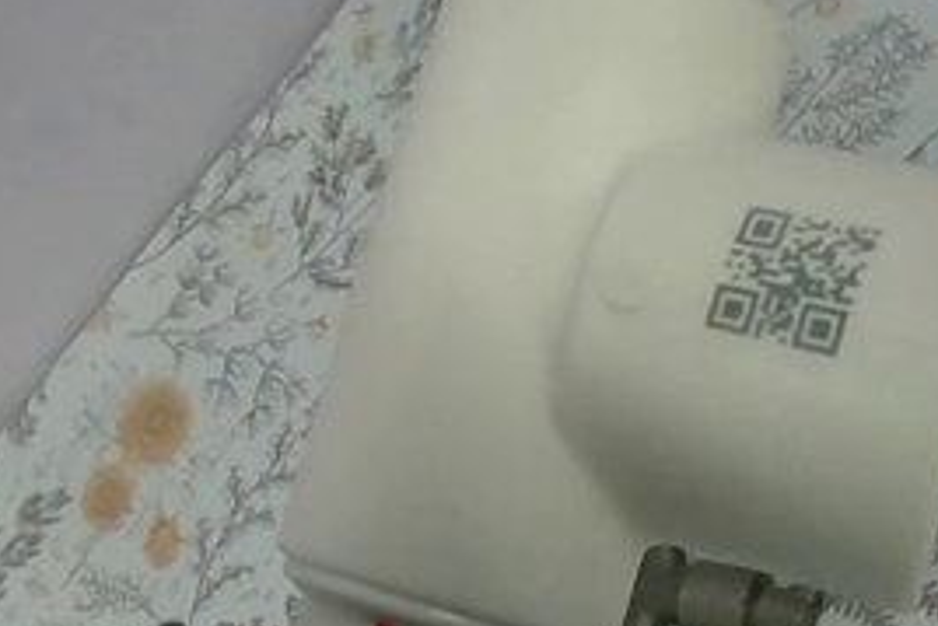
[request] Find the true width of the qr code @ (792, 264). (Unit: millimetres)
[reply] 10
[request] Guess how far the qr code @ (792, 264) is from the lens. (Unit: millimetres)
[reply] 106
